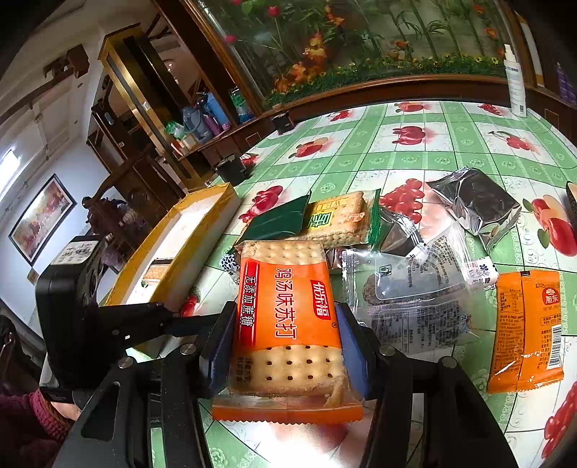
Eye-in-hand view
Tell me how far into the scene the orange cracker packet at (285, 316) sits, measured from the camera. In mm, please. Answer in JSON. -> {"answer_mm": 111}
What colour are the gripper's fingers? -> The gripper's fingers are black.
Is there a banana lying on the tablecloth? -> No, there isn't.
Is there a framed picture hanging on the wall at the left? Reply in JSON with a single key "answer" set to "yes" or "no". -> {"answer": "yes"}
